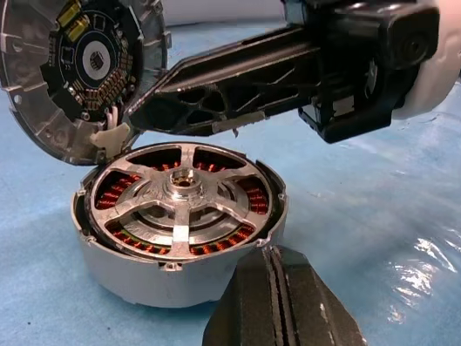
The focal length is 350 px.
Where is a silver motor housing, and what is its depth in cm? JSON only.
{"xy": [163, 274], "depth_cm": 13.1}
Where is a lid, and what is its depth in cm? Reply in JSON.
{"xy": [76, 73], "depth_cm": 13.8}
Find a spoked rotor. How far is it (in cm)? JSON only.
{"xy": [180, 196], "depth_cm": 15.1}
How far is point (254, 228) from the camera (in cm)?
14.6
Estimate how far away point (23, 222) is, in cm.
19.6
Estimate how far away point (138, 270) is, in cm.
13.1
